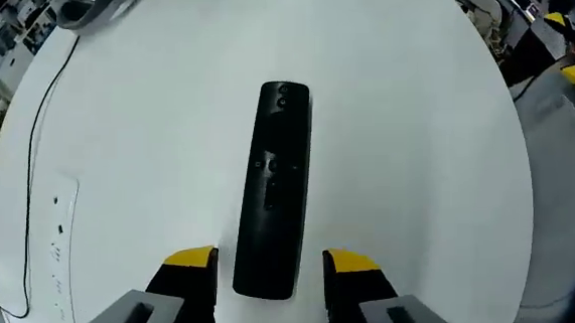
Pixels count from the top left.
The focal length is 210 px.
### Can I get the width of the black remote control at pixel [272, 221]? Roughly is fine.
4cm

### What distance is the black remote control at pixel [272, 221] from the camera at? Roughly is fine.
12cm

